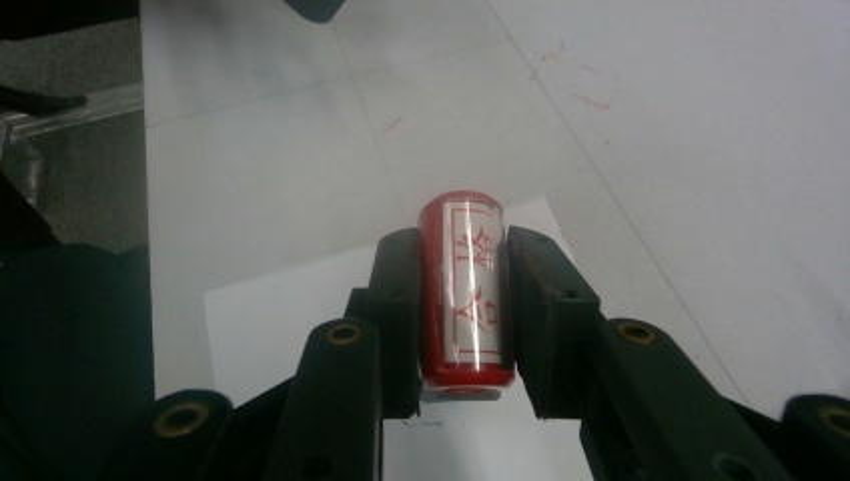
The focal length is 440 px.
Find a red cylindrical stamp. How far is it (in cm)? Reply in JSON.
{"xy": [468, 353], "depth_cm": 8.2}
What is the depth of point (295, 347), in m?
0.162
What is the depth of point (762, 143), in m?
0.209
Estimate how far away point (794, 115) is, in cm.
21.7
